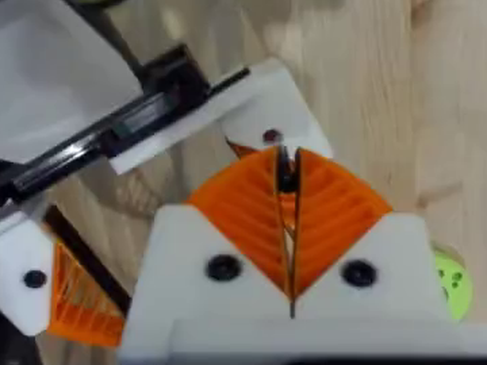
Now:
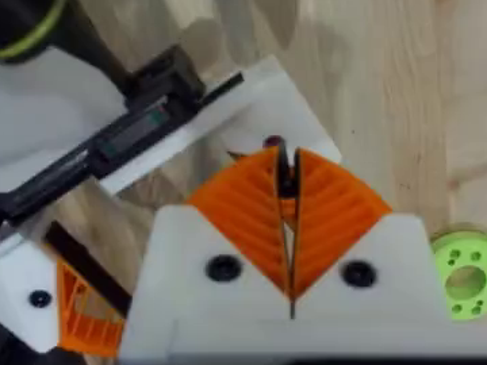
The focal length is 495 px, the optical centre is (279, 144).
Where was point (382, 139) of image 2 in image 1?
[356, 157]
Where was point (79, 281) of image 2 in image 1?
[74, 265]
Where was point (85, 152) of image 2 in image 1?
[98, 131]
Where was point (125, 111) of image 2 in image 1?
[140, 93]
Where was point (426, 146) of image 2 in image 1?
[397, 166]
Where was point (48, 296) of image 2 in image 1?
[43, 277]
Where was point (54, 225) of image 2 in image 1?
[53, 208]
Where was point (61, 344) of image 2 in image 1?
[50, 328]
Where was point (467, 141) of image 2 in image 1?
[434, 162]
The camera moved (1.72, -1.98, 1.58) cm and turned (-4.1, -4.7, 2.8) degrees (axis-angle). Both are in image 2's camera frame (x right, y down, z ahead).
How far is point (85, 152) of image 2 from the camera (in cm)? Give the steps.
Match in image 1: (98, 131)
Lens distortion: small
Corrected for the turn = (98, 131) rotated by (4.1, 4.7, -2.8) degrees = (141, 104)
Shift in x = 141 − 85 = 56 px
Pixels from centre = 141 − 279 = -138 px
Depth = (focal length × move right − pixels from centre × move ahead) ÷ shift = (495 × 1.72 − (-138) × 1.58) ÷ 56 = (851.4 − (-218.04)) ÷ 56 = 1069.44 ÷ 56 = 19.1 cm
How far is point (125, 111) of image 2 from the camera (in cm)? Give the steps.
Match in image 1: (140, 93)
Lens distortion: small
Corrected for the turn = (140, 93) rotated by (4.1, 4.7, -2.8) degrees = (179, 64)
Shift in x = 179 − 125 = 54 px
Pixels from centre = 179 − 279 = -100 px
Depth = (focal length × move right − pixels from centre × move ahead) ÷ shift = (495 × 1.72 − (-100) × 1.58) ÷ 54 = (851.4 − (-158)) ÷ 54 = 1009.4 ÷ 54 = 18.7 cm
